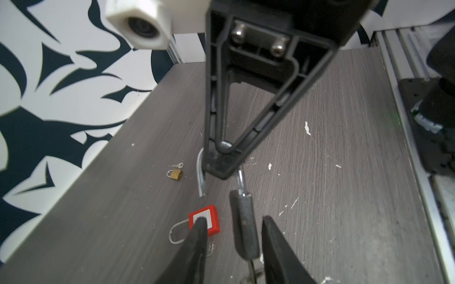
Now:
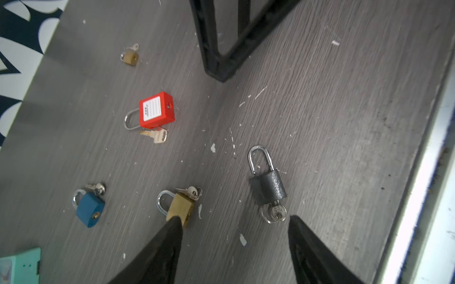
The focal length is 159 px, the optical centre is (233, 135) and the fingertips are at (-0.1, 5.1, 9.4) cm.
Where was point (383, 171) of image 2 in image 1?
[419, 271]
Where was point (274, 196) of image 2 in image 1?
out of view
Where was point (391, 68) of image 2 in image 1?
[383, 184]
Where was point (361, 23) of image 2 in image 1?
[350, 154]
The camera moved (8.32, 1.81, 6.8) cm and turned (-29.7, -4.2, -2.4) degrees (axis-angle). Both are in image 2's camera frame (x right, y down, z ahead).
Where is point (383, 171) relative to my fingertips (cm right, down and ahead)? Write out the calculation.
Match in image 1: (419, 271)
Lens distortion: small, but non-square pixels can throw off triangulation
Estimated depth: about 15.1 cm
Right of the camera: about 14.2 cm
Down from the camera: about 3.2 cm
From the fingertips = (right, down, depth) - fingertips = (14.2, 3.2, 15.1) - (-0.1, 5.1, 9.4) = (14.3, -1.9, 5.7) cm
Would closing now pinch that exact spot? no
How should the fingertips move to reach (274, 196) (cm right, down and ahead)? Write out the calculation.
Match in image 1: out of view, so can't triangulate
Estimated depth: about 16.5 cm
Right of the camera: about 4.2 cm
Down from the camera: about 5.9 cm
From the fingertips = (right, down, depth) - fingertips = (4.2, 5.9, 16.5) - (-0.1, 5.1, 9.4) = (4.3, 0.8, 7.1) cm
Would closing now pinch that exact spot? no
